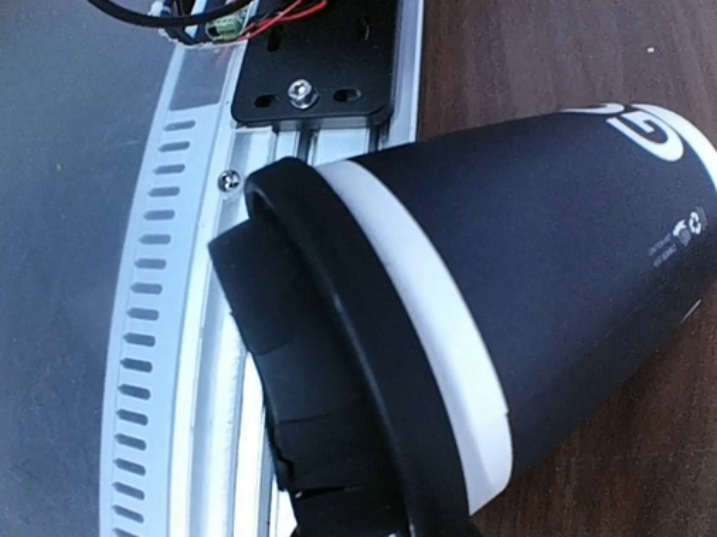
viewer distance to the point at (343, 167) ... 8 cm.
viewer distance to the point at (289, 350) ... 7 cm.
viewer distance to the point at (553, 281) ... 7 cm.
